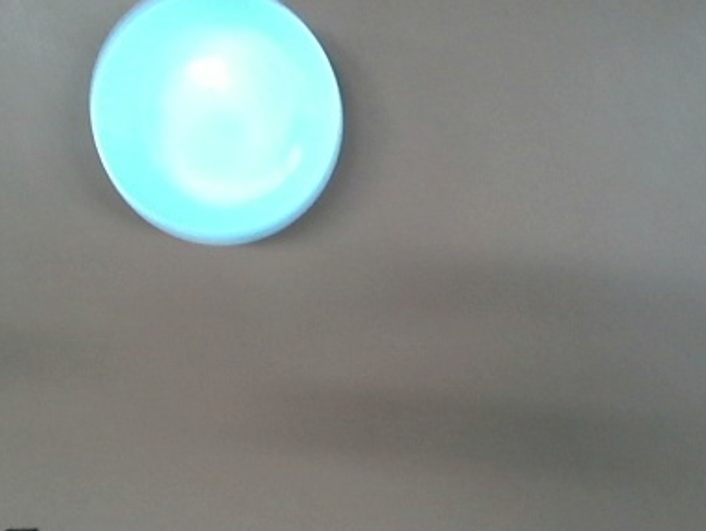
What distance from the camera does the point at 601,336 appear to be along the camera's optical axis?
423 mm

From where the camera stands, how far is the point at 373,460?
1.402 feet

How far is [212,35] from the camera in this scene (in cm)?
36.1

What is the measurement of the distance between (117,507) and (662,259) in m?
0.354

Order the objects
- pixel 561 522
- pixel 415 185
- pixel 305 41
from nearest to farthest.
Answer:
pixel 305 41, pixel 415 185, pixel 561 522

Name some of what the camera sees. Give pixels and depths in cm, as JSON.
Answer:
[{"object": "blue bowl", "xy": [216, 113], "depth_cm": 37.6}]

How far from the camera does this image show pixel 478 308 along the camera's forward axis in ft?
1.360

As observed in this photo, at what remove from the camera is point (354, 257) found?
1.326 ft

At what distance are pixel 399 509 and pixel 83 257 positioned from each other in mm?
241

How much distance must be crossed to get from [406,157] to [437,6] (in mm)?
80

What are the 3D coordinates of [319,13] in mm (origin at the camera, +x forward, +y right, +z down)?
(378, -18, -132)

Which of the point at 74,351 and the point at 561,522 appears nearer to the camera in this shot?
the point at 74,351

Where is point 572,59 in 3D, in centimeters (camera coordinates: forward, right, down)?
(39.2, 11.6, -11.0)

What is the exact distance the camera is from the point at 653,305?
1.382 ft

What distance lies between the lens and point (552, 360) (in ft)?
1.389

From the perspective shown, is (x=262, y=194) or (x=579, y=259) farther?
(x=579, y=259)

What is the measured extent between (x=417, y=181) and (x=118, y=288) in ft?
0.584

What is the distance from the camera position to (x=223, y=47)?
366 millimetres
